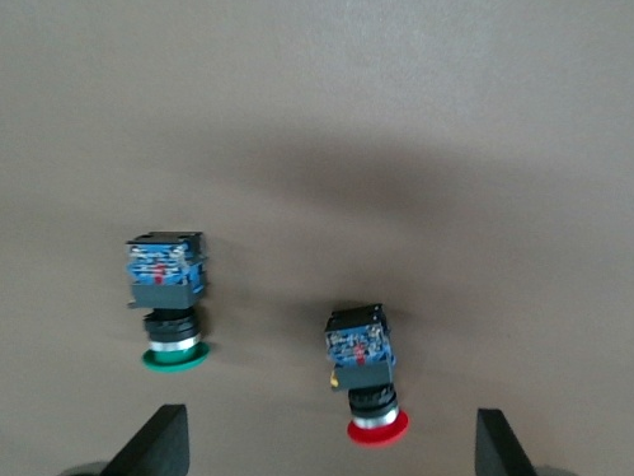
[request] I'm aiming for the red button at [366, 379]: left or right from here?
[reply] right
[request] how far is the red button at [366, 379] in front of gripper along the direction its pointing
Measure in cm. Just the number.
[reply] 11.5
